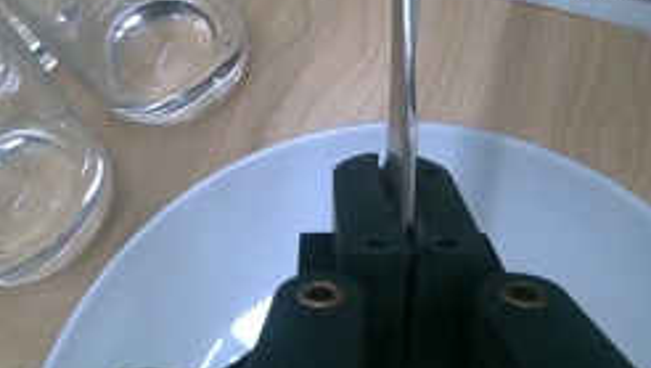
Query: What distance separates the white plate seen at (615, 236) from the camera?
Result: 164 mm
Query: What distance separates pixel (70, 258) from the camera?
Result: 190 mm
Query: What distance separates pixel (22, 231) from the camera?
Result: 177 mm
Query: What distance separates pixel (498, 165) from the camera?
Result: 173 mm
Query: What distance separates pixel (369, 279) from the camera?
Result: 78 mm
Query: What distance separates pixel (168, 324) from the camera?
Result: 167 mm
